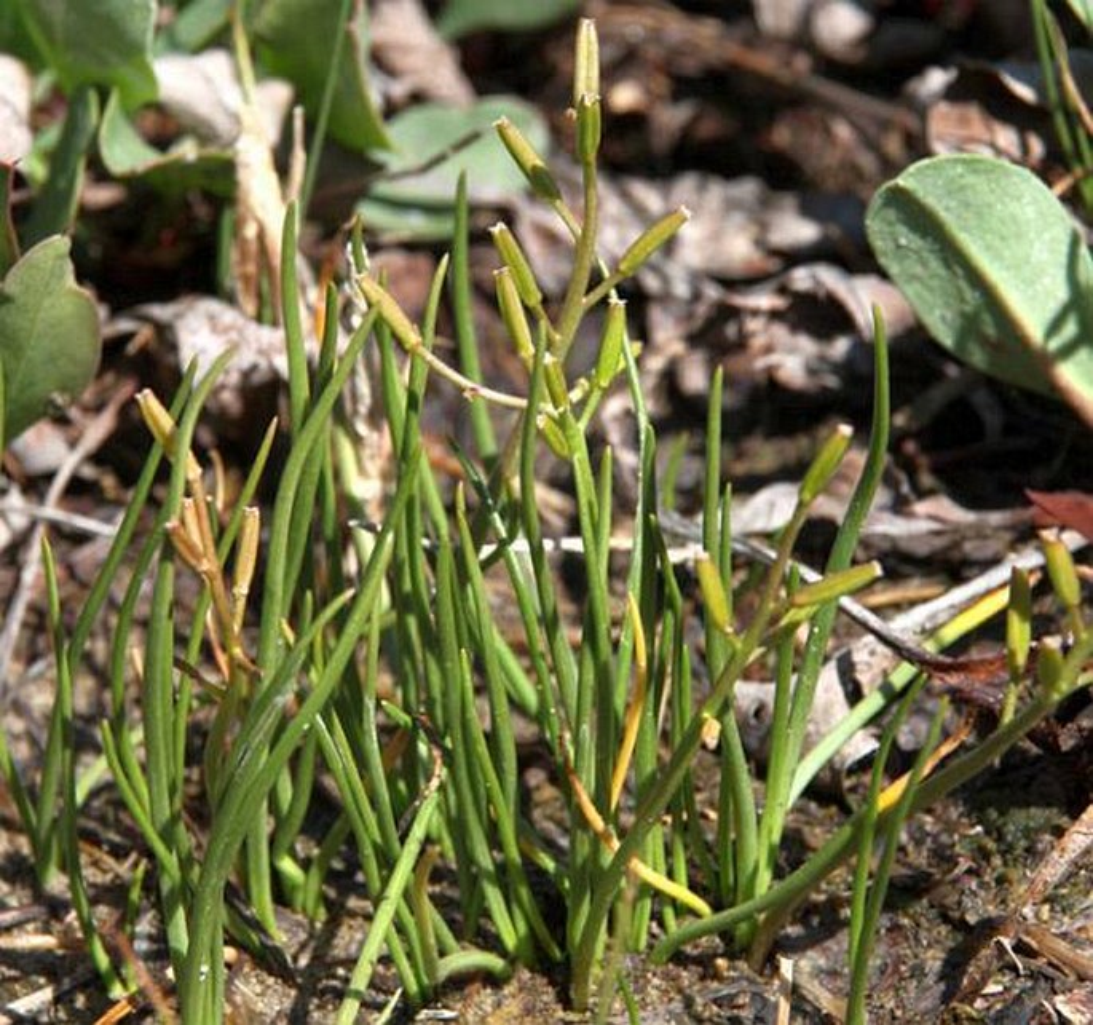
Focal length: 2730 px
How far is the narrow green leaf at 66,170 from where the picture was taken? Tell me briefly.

29.9 cm from the camera.

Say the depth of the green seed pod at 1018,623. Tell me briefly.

21.3 cm or so.

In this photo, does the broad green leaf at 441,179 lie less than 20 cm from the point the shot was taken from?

no

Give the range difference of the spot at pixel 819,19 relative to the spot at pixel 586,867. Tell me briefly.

12.9 cm behind.

